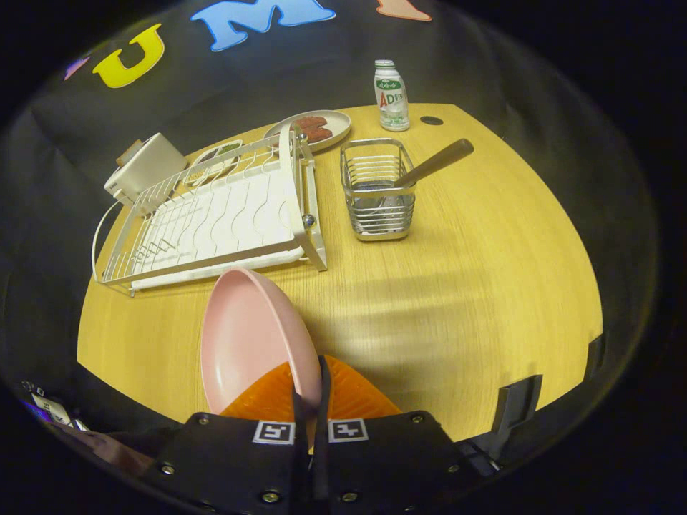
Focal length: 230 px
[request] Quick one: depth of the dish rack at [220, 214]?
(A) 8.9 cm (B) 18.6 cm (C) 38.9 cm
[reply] (C) 38.9 cm
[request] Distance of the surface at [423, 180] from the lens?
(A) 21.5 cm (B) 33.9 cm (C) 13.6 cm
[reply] (B) 33.9 cm
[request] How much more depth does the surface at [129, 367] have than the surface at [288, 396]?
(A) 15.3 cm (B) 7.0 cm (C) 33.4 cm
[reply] (A) 15.3 cm
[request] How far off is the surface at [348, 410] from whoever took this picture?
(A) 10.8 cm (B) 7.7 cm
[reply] (B) 7.7 cm
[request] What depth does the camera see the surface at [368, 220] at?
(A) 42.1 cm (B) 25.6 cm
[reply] (B) 25.6 cm
